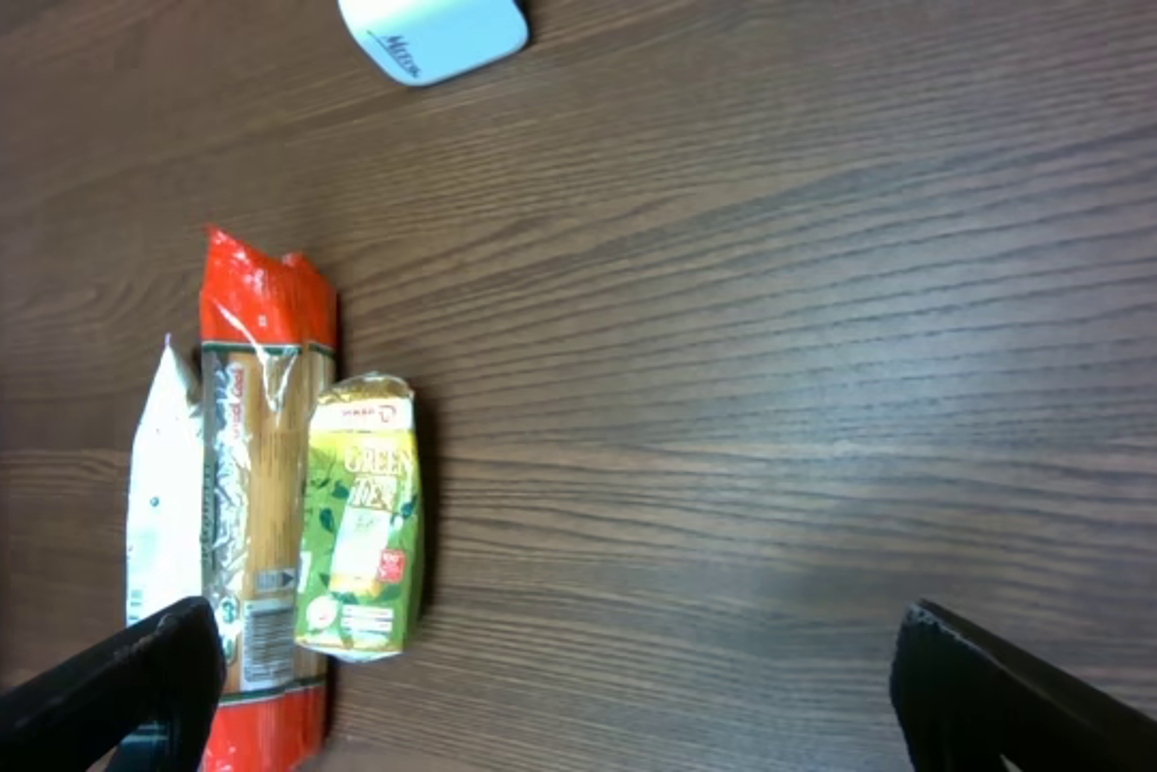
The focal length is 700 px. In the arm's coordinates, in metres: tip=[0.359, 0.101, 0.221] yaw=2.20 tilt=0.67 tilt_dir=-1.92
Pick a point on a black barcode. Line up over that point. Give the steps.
Black barcode: pixel (266, 646)
Going straight down, the gripper lands at: (763, 518)
Gap right in the picture ≈ -0.241 m
Gap up in the picture ≈ -0.072 m
Picture right, in the arm's axes = (cos(yaw), sin(yaw)) = (cos(2.20), sin(2.20)) = (-0.589, 0.808)
Picture up, in the arm's axes = (-sin(yaw), cos(yaw)) = (-0.808, -0.589)
Move = gap right × picture right + gap up × picture up = -0.241 × (-0.589, 0.808) + (-0.072) × (-0.808, -0.589) = (0.200, -0.152) m
Target = tip + move = (0.359, 0.101) + (0.200, -0.152) = (0.559, -0.051) m
Length of the move = √(0.200² + (-0.152)²) = 0.251 m
Lined up before the move (within 0.02 m)? 0.251 ≥ 0.02, so no
